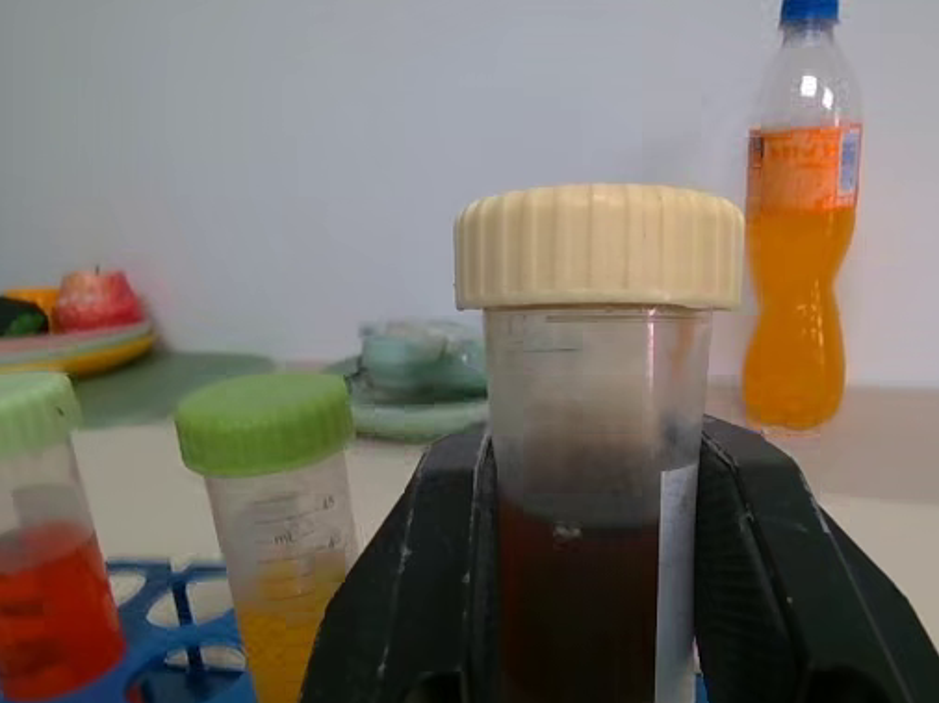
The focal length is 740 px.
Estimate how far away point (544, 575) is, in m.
0.081
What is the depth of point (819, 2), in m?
0.403
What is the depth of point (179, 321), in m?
0.746
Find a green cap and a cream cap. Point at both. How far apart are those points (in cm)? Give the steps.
Green cap: pixel (266, 423), depth ≈ 14.5 cm
Cream cap: pixel (570, 245), depth ≈ 7.1 cm
Difference in the image plane ≈ 5.8 cm
Depth difference = 14.5 - 7.1 = 7.4 cm
Straight-line distance = √(difference in the image plane² + depth difference²) = √(5.8² + 7.4²) = 9.4 cm
